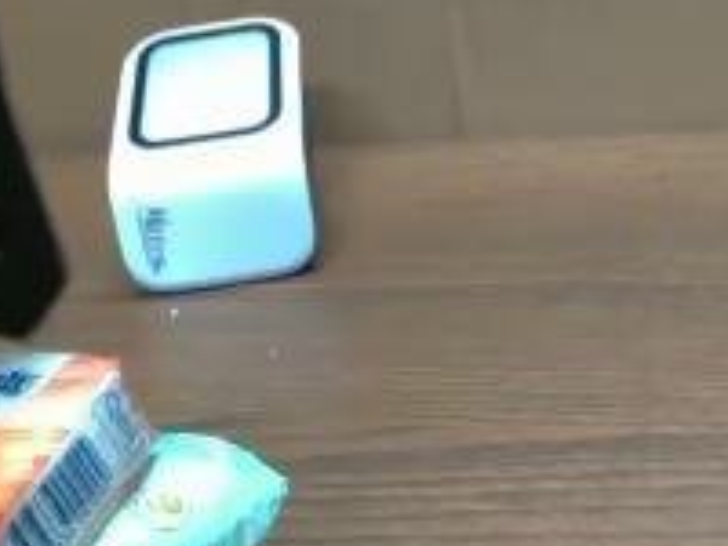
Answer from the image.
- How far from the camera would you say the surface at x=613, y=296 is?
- 483mm
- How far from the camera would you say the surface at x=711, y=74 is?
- 598mm
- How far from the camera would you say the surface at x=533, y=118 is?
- 639mm
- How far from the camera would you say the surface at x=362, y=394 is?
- 453mm
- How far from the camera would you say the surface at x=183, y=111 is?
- 549mm
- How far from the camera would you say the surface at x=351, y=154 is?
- 660mm
